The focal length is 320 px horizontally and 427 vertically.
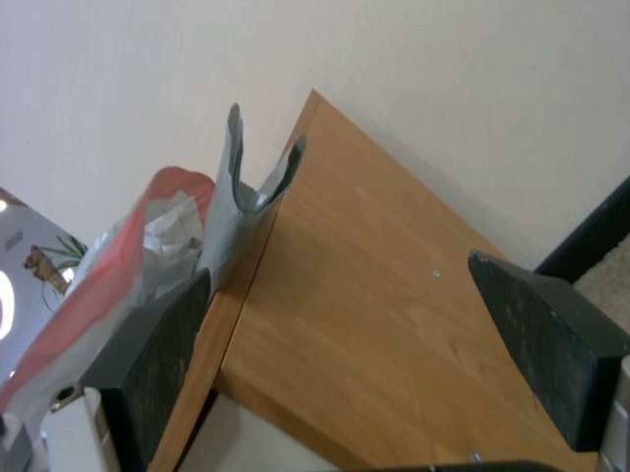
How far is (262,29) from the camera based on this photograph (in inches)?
16.55

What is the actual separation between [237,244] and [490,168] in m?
0.438

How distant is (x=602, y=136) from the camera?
17.16 inches

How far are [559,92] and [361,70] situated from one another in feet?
0.870

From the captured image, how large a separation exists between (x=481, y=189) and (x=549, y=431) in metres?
0.299

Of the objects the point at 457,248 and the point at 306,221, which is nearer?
the point at 306,221

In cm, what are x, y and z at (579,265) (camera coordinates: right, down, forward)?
(41.4, 3.3, 48.6)

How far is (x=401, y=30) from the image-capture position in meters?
0.406

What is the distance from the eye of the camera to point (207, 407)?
13.9cm

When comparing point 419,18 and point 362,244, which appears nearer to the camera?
point 362,244

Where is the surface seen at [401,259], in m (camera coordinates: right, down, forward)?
(0.075, 0.014, 0.272)

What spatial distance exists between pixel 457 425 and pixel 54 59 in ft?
1.998

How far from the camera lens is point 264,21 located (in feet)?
1.367

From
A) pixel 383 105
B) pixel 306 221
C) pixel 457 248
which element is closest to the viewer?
pixel 306 221

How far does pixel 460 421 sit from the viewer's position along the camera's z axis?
191mm

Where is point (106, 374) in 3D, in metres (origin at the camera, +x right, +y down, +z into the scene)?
(-0.049, 0.024, 0.074)

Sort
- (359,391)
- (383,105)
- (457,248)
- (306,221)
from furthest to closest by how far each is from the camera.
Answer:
(383,105) > (457,248) > (306,221) > (359,391)

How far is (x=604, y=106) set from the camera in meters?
0.420

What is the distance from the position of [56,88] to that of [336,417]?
0.572m

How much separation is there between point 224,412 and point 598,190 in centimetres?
57.7

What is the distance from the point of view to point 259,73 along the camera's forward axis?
442mm

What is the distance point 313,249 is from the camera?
0.212m

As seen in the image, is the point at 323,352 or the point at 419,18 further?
the point at 419,18
